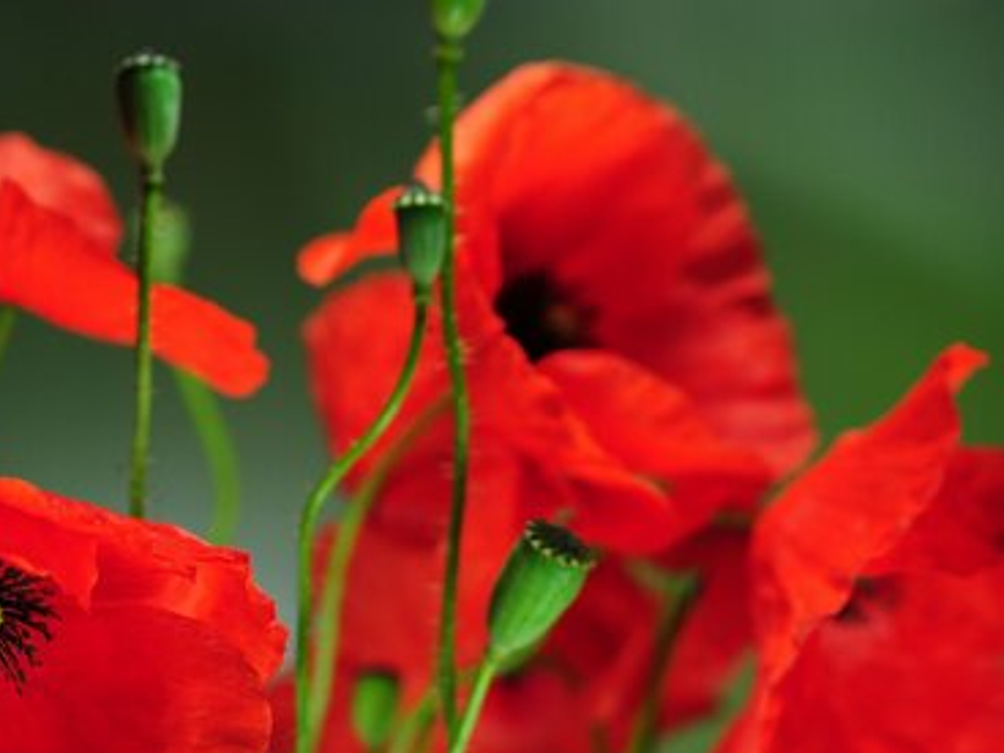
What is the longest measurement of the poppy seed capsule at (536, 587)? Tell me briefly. I'd put the poppy seed capsule at (536, 587) at 18 millimetres.
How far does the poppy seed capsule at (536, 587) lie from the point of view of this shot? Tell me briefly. Estimated at 358 millimetres.
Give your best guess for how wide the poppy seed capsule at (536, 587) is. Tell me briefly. Somewhere near 9 millimetres.
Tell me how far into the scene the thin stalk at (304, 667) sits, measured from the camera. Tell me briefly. Around 368 millimetres.
